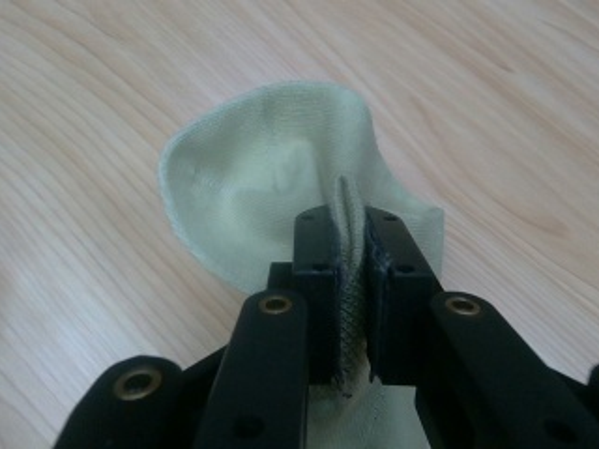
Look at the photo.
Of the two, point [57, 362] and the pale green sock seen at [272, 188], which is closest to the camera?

The closer one is the pale green sock seen at [272, 188].

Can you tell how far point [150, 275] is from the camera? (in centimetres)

The depth is 17.1 centimetres.

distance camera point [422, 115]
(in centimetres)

The camera is 20.9 centimetres from point [422, 115].

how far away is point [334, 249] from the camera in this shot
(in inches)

It's 3.4 inches away.

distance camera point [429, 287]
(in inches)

Roughly 3.0 inches.

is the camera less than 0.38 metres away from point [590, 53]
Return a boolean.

true

